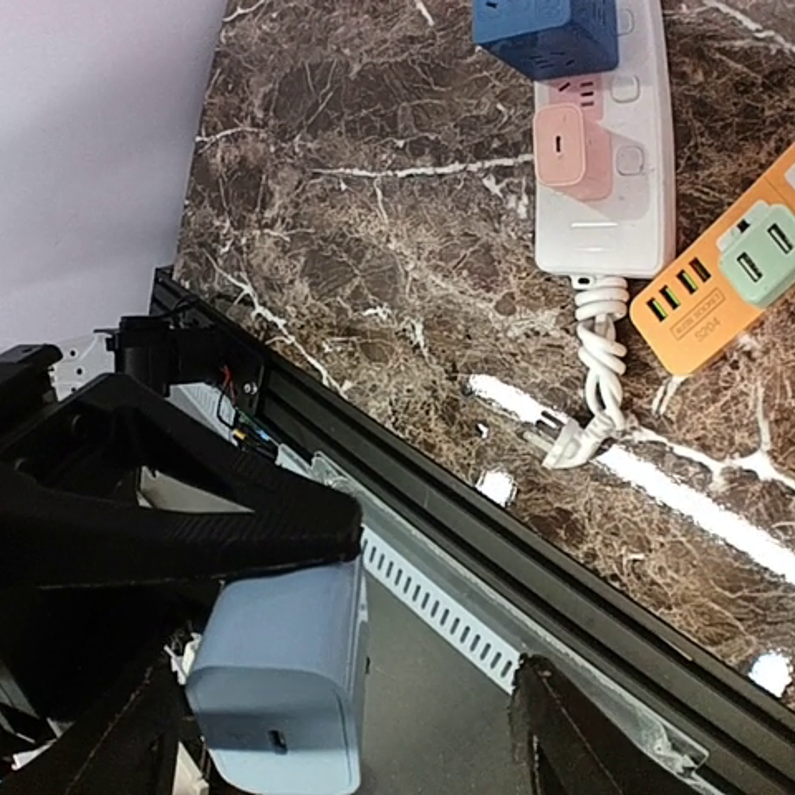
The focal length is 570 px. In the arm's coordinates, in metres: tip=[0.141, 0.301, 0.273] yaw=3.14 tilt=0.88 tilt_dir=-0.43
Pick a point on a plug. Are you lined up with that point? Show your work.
Plug: at (572, 148)
Going straight down, the gripper lands at: (347, 686)
Offset right in the image ≈ -0.050 m, ignoring height (the point only appears right of the landing spot because of the viewpoint)
Offset up in the image ≈ 0.152 m
Image right, in the arm's axes = (cos(yaw), sin(yaw)) = (cos(3.14), sin(3.14)) = (-1.000, 0.002)
Image up, in the arm's axes = (-sin(yaw), cos(yaw)) = (-0.002, -1.000)
Move = offset right × image right + offset up × image up = -0.050 × (-1.000, 0.002) + 0.152 × (-0.002, -1.000) = (0.050, -0.152) m
New position = tip + move = (0.141, 0.301) + (0.050, -0.152) = (0.191, 0.149) m
Distance to move = √(0.050² + (-0.152)²) = 0.160 m
Lined up (within 0.02 m)? 0.160 ≥ 0.02, so no
